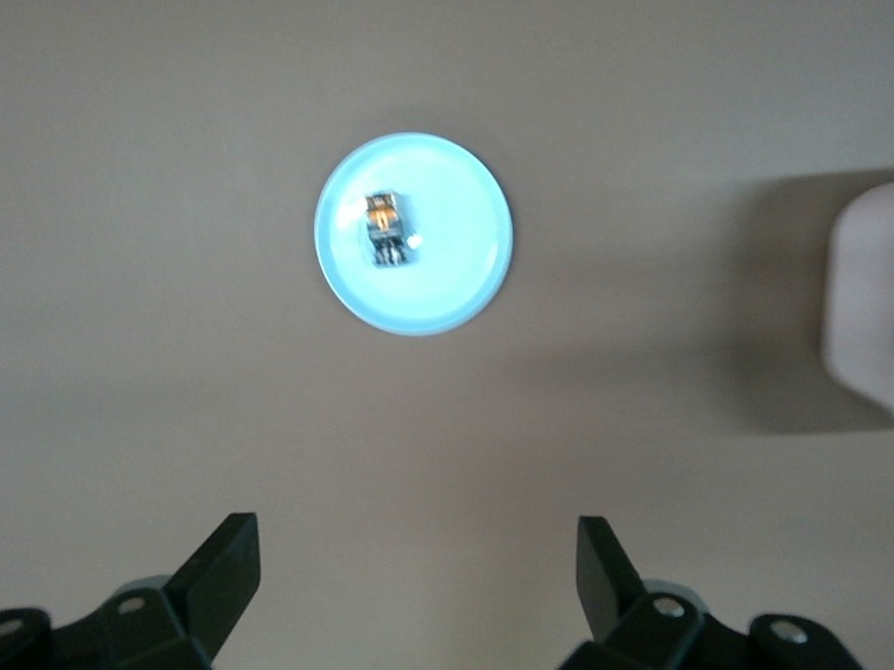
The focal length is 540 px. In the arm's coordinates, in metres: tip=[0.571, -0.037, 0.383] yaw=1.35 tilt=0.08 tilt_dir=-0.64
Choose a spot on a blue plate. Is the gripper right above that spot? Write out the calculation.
Blue plate: pixel (454, 210)
Going straight down, the gripper lands at: (454, 340)
Error right in the image ≈ 0.003 m
Error up in the image ≈ 0.128 m
Image right, in the arm's axes = (cos(yaw), sin(yaw)) = (cos(1.35), sin(1.35)) = (0.219, 0.976)
Image up, in the arm's axes = (-sin(yaw), cos(yaw)) = (-0.976, 0.219)
Move = error right × image right + error up × image up = 0.003 × (0.219, 0.976) + 0.128 × (-0.976, 0.219) = (-0.124, 0.031) m
Goal = tip + move = (0.571, -0.037) + (-0.124, 0.031) = (0.447, -0.006) m
Distance to move = √((-0.124)² + 0.031²) = 0.128 m
Lined up (within 0.02 m)? 0.128 ≥ 0.02, so no
